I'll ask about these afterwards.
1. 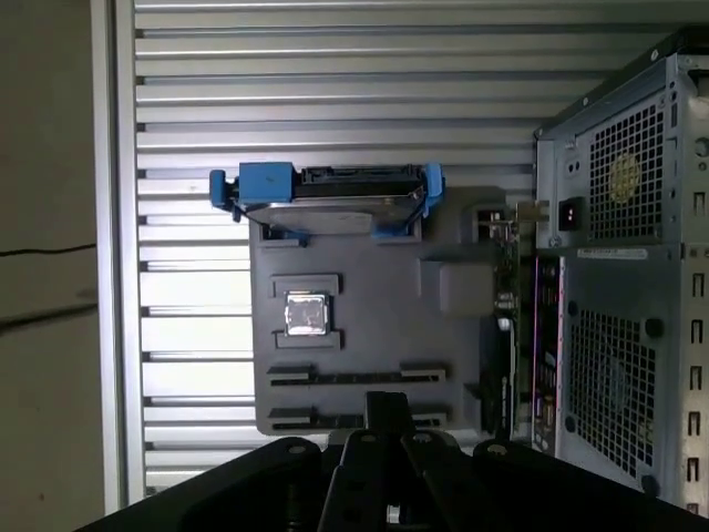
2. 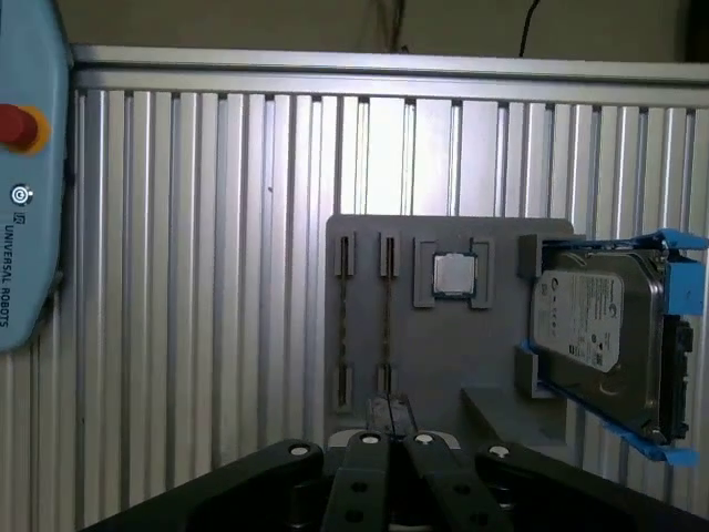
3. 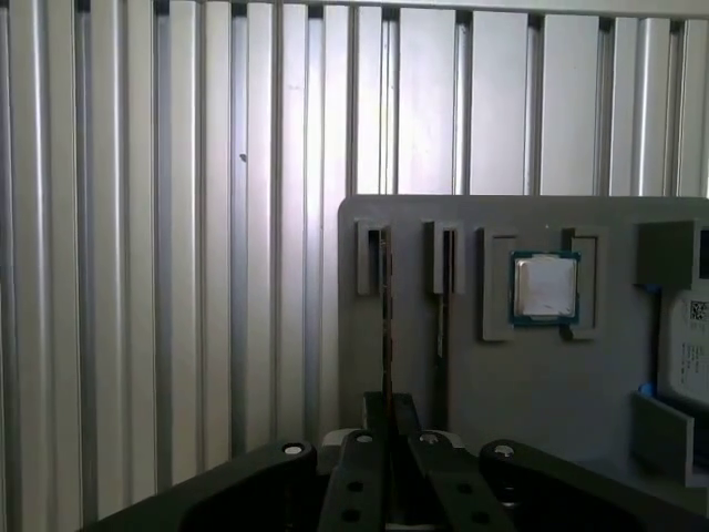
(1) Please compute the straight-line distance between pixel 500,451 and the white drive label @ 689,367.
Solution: Roughly 164 mm.
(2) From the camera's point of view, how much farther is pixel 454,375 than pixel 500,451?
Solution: Estimated 124 mm.
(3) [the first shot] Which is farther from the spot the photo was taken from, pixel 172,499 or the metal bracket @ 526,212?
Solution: The metal bracket @ 526,212 is further away.
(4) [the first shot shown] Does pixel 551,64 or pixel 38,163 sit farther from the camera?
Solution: It would be pixel 38,163.
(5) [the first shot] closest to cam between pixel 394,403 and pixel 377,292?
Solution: The closer one is pixel 394,403.
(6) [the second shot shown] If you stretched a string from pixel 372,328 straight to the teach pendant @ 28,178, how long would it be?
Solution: I'd say 293 mm.
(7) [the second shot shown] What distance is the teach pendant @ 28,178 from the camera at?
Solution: It's about 333 mm away.
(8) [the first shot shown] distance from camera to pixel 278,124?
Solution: Around 373 mm.
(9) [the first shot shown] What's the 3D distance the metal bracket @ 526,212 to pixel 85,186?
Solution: Close to 1265 mm.
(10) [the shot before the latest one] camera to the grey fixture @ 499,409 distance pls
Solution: 322 mm or so.
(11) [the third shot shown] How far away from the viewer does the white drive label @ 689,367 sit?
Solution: Estimated at 211 mm.
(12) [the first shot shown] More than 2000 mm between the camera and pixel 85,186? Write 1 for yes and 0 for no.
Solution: 0
